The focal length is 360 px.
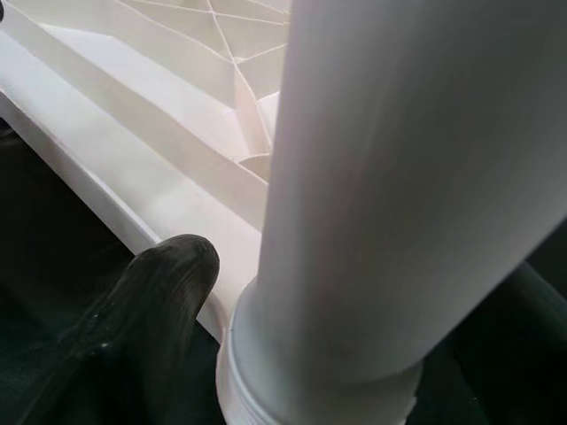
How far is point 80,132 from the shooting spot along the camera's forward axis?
19.2 cm

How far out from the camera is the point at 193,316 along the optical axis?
0.242 feet

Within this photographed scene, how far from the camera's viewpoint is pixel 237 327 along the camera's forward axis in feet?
0.256

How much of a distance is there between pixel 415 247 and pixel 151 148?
0.547 ft

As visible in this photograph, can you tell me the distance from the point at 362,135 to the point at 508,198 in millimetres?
25

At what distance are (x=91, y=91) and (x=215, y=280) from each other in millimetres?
179

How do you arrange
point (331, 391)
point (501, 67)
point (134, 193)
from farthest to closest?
point (134, 193) → point (331, 391) → point (501, 67)

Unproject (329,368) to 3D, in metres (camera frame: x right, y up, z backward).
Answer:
(0.008, -0.029, -0.064)

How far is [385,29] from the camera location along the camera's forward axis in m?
0.048

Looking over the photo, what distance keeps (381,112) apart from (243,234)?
0.387 ft

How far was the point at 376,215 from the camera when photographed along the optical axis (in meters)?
0.054

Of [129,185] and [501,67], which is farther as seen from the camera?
[129,185]

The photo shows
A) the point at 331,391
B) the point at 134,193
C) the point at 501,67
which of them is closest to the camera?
the point at 501,67

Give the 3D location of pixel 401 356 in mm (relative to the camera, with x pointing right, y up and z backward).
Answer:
(21, -26, -64)

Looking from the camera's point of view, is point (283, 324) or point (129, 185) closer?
point (283, 324)

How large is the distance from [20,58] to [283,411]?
10.35 inches

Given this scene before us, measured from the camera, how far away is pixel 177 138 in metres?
0.188

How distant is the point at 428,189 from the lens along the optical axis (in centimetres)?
5.2

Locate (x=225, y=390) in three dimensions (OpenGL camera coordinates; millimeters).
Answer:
(-12, -39, -77)

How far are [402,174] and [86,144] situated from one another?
0.182 metres

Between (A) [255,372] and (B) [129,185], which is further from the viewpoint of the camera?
(B) [129,185]

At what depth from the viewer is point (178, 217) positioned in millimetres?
166

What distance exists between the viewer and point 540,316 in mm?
63
